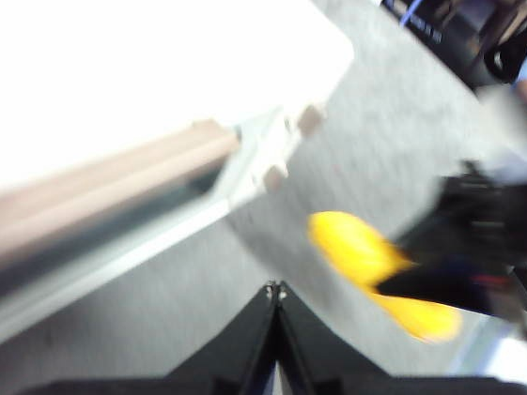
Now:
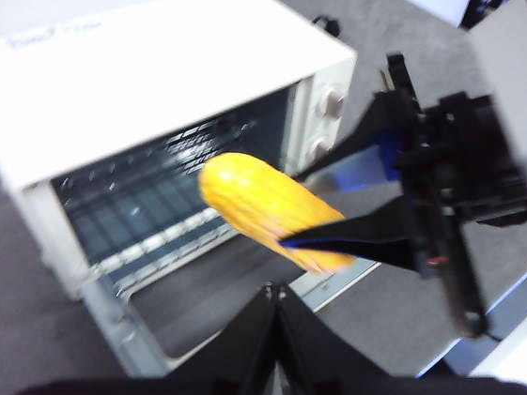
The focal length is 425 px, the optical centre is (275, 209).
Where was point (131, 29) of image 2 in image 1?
out of view
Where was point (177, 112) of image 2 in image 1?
[78, 123]
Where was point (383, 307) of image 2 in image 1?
hidden
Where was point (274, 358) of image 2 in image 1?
on the gripper
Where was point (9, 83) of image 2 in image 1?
out of view
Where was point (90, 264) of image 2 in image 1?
out of view
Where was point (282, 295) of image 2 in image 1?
on the gripper
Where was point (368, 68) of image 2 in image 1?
hidden
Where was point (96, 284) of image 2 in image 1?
out of view
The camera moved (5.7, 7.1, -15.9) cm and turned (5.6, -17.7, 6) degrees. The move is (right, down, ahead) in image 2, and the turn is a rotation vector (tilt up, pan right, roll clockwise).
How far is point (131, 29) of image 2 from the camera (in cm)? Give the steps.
Same point in image 1: out of view, so can't triangulate
Estimated depth ~ 44.0 cm
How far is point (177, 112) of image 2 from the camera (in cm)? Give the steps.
Same point in image 1: (78, 123)
Lens distortion: small
Without the rotation = (78, 123) rotated by (-5.6, 17.7, -6) degrees = (218, 184)
Shift in y = 184 - 112 = 72 px
Pixels from centre = 184 - 209 = -25 px
Depth = (focal length * move down - pixels from centre * move ahead) / shift = (425 * 7.1 - (-25) * (-15.9)) / 72 = (3017.5 - 397.5) / 72 = 2620 / 72 = 36.4 cm
